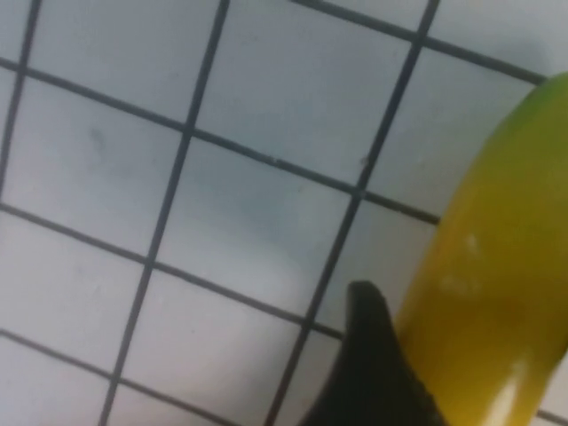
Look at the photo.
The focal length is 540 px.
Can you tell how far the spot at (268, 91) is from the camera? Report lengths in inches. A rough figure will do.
5 inches

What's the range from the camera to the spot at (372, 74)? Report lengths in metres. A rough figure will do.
0.14 metres

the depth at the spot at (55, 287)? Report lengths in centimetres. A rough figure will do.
16 centimetres

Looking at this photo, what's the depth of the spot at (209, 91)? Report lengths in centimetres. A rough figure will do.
14 centimetres

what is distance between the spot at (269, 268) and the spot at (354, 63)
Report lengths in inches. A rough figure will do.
2 inches

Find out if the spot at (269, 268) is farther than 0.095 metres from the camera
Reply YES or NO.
YES

